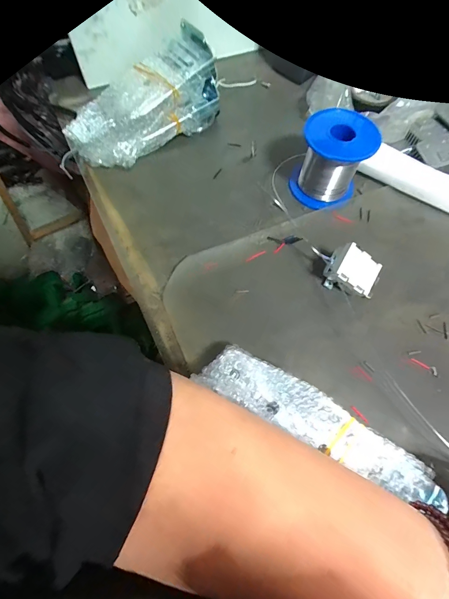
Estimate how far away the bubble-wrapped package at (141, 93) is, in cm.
32.4
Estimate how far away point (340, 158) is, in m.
0.267
